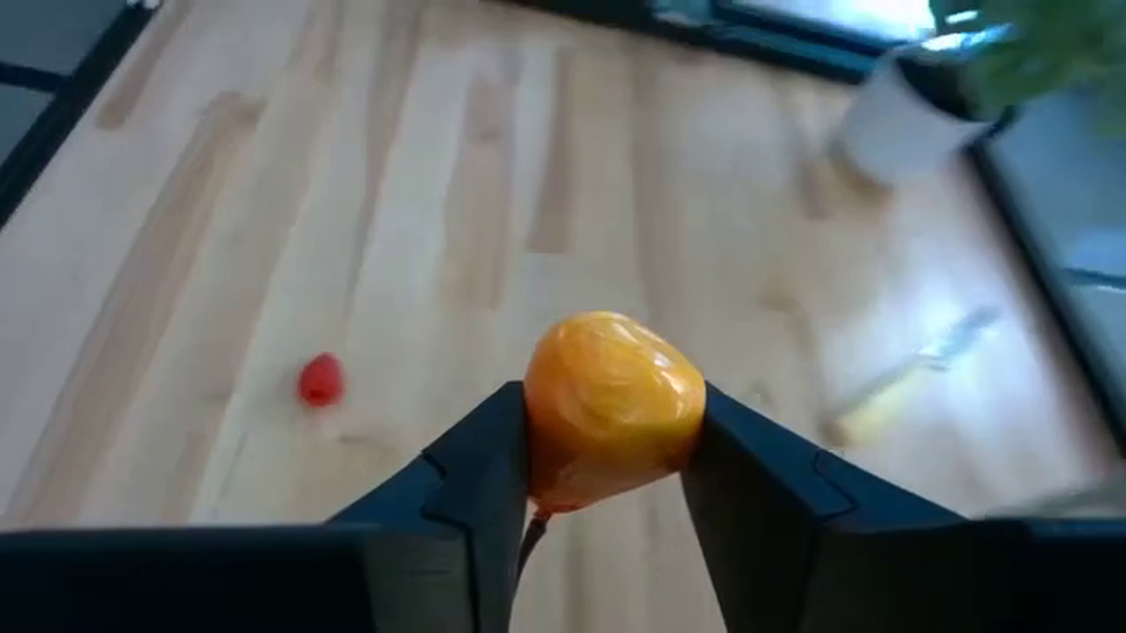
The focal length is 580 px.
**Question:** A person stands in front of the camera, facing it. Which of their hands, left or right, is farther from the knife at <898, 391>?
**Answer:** right

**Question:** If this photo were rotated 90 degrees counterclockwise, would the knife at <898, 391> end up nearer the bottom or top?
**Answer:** top

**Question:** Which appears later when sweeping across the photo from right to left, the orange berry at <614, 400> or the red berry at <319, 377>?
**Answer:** the red berry

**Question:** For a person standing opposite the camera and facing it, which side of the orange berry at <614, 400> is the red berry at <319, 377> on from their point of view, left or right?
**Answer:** right

